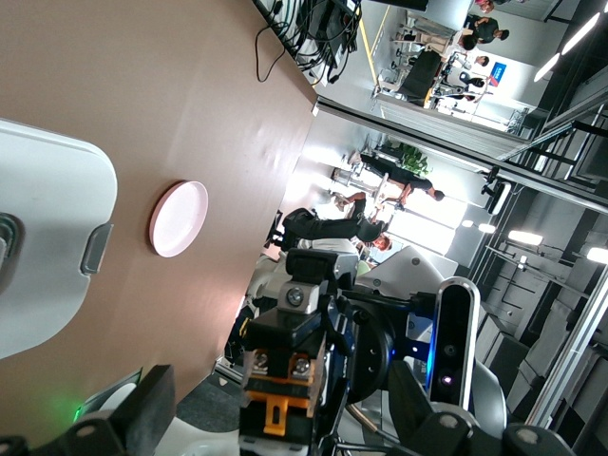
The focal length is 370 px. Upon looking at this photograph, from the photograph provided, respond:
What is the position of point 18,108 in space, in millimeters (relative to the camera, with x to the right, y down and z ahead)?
(-351, -150, 444)

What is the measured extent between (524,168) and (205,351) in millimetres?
1329

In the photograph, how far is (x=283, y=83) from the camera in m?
1.104

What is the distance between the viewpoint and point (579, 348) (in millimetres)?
1249

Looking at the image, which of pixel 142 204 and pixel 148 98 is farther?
pixel 142 204

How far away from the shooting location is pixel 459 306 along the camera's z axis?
234mm

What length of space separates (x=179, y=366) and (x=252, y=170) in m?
0.695

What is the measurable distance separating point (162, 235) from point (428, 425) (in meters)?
0.803

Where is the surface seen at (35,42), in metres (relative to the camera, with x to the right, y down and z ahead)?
(-0.321, -0.225, 0.433)

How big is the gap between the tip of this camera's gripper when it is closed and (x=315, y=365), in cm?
2.4

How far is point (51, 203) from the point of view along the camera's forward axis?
361 mm

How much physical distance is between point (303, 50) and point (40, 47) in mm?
857

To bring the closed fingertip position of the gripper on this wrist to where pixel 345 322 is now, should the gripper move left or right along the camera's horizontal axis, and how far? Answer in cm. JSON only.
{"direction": "right", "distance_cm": 3.5}

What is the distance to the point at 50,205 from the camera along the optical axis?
36.0cm

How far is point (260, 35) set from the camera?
0.880m

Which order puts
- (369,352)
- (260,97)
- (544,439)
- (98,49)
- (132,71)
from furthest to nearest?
(260,97), (132,71), (98,49), (369,352), (544,439)

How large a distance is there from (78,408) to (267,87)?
0.903m

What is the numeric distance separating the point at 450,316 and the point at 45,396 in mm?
779

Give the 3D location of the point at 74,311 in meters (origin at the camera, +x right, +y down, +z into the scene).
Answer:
(-0.282, 0.096, 0.442)

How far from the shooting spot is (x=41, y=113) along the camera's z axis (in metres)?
0.471

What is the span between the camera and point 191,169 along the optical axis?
839 millimetres

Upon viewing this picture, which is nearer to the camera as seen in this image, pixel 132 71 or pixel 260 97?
pixel 132 71

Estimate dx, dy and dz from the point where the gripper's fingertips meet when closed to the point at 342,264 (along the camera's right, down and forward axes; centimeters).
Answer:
(3.3, -4.1, 7.4)

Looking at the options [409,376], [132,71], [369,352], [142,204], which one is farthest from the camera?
[142,204]

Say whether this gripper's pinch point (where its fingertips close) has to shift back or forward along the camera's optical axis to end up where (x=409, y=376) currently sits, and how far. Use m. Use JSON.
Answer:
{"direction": "back", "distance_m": 0.032}

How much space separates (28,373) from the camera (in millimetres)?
624

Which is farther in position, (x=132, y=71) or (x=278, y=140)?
(x=278, y=140)
